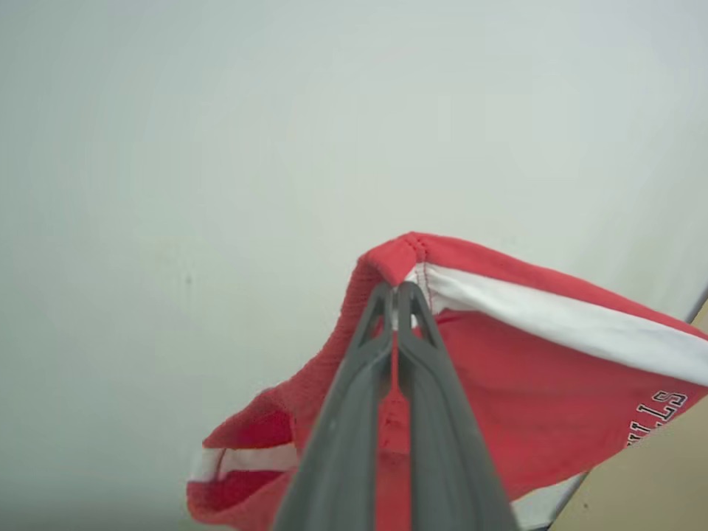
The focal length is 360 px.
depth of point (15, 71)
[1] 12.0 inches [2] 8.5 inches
1
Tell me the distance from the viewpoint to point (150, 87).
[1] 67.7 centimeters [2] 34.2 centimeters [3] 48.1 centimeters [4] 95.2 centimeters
2
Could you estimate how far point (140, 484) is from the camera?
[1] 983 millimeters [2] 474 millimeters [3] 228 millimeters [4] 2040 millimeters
2
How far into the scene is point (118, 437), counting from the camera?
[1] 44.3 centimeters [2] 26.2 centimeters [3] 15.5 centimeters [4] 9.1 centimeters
1
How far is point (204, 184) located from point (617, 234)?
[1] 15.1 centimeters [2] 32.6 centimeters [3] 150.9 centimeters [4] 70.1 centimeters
4
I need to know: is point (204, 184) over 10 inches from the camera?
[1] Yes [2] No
1
